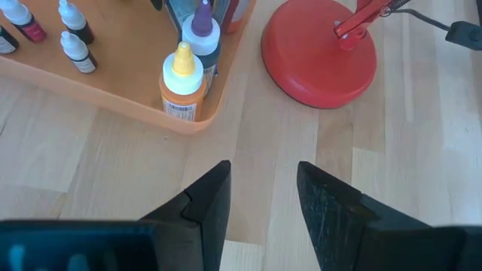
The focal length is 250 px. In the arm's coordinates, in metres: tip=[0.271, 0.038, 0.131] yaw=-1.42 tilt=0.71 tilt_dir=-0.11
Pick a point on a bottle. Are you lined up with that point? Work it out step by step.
Bottle: at (183, 81)
Where the gripper would land if lowered vertically: (219, 198)
Gap right in the picture ≈ -0.040 m
Gap up in the picture ≈ 0.068 m
Picture right, in the arm's axes = (cos(yaw), sin(yaw)) = (cos(-1.42), sin(-1.42)) = (0.150, -0.989)
Picture up, in the arm's axes = (-sin(yaw), cos(yaw)) = (0.989, 0.150)
Move = gap right * picture right + gap up * picture up = -0.040 * (0.150, -0.989) + 0.068 * (0.989, 0.150) = (0.061, 0.050) m
Goal = tip + move = (0.271, 0.038) + (0.061, 0.050) = (0.332, 0.088) m
Distance to move = sqrt(0.061^2 + 0.050^2) = 0.079 m
Lined up (within 0.02 m)? 0.079 >= 0.02, so no
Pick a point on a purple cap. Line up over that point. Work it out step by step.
Purple cap: at (201, 25)
Where the gripper would land if lowered vertically: (219, 198)
Gap right in the picture ≈ -0.031 m
Gap up in the picture ≈ 0.106 m
Picture right, in the arm's axes = (cos(yaw), sin(yaw)) = (cos(-1.42), sin(-1.42)) = (0.150, -0.989)
Picture up, in the arm's axes = (-sin(yaw), cos(yaw)) = (0.989, 0.150)
Move = gap right * picture right + gap up * picture up = -0.031 * (0.150, -0.989) + 0.106 * (0.989, 0.150) = (0.100, 0.047) m
Goal = tip + move = (0.271, 0.038) + (0.100, 0.047) = (0.371, 0.085) m
Distance to move = sqrt(0.100^2 + 0.047^2) = 0.110 m
Lined up before the move (within 0.02 m)? 0.110 >= 0.02, so no
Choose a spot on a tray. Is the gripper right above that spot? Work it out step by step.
Tray: at (132, 45)
Where the gripper would land if lowered vertically: (219, 198)
Gap right in the picture ≈ -0.101 m
Gap up in the picture ≈ 0.157 m
Picture right, in the arm's axes = (cos(yaw), sin(yaw)) = (cos(-1.42), sin(-1.42)) = (0.150, -0.989)
Picture up, in the arm's axes = (-sin(yaw), cos(yaw)) = (0.989, 0.150)
Move = gap right * picture right + gap up * picture up = -0.101 * (0.150, -0.989) + 0.157 * (0.989, 0.150) = (0.140, 0.123) m
Goal = tip + move = (0.271, 0.038) + (0.140, 0.123) = (0.411, 0.161) m
Distance to move = sqrt(0.140^2 + 0.123^2) = 0.186 m
Lined up (within 0.02 m)? 0.186 >= 0.02, so no
